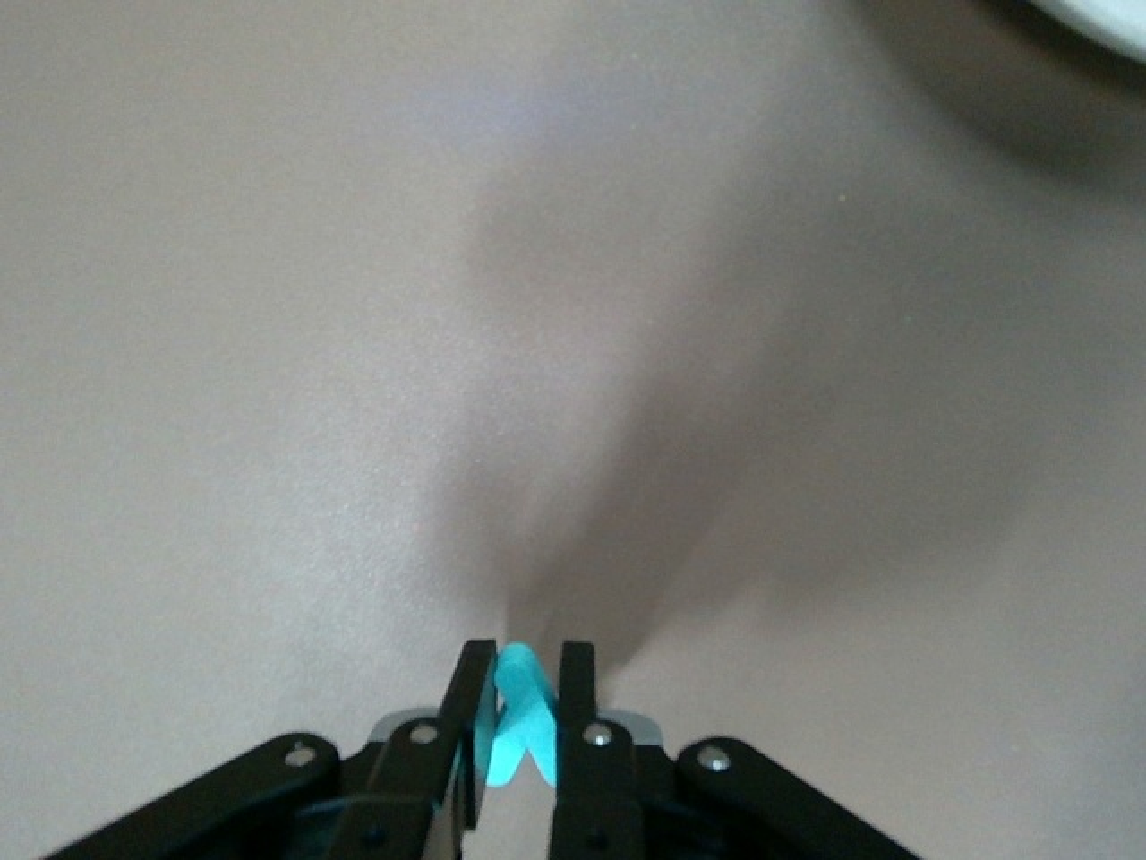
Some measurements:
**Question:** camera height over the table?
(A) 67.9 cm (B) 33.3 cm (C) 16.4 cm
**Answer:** C

